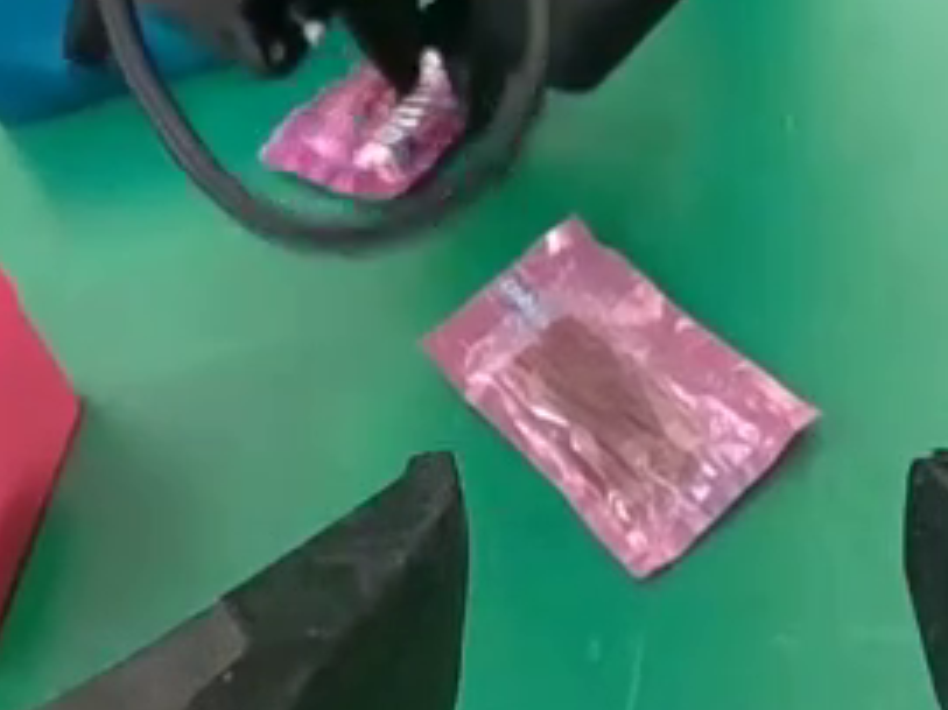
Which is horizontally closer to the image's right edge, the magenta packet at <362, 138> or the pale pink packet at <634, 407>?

the pale pink packet

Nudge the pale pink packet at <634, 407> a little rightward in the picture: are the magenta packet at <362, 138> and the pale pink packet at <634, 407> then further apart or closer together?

further apart

